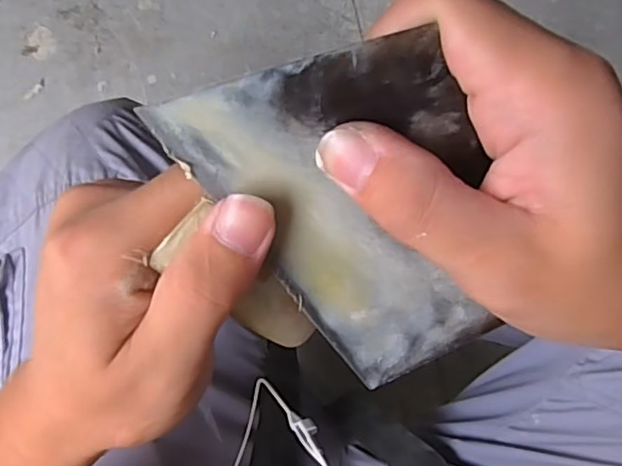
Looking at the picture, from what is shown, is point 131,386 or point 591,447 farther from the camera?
point 591,447

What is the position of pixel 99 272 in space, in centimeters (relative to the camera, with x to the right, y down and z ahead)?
(-5.9, 1.1, 15.9)

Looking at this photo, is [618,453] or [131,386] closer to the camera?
[131,386]

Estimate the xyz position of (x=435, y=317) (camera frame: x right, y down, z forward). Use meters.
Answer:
(0.045, 0.030, 0.205)

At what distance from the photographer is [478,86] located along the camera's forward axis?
140 millimetres

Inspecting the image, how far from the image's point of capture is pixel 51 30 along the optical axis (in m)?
0.65

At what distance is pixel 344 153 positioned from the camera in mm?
152

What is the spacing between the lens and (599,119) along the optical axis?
0.443 ft

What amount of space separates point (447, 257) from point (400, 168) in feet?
0.09

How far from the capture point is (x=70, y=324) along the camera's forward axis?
0.534 feet

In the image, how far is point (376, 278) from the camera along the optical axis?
19.1cm

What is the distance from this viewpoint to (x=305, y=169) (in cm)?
16.2

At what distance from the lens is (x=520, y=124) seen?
0.14 metres

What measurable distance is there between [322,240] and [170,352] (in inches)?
2.22

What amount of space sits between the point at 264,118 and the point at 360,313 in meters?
0.08

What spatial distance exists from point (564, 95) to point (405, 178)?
42 mm

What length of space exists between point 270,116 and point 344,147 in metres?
0.02

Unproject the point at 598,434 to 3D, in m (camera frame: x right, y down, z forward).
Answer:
(0.168, 0.118, 0.333)

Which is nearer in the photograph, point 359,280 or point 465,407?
point 359,280

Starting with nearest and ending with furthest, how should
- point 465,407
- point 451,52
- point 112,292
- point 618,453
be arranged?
point 451,52
point 112,292
point 618,453
point 465,407

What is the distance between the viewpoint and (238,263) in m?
0.16

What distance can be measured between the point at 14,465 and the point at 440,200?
0.18m

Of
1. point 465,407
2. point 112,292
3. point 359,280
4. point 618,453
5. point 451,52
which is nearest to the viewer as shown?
point 451,52
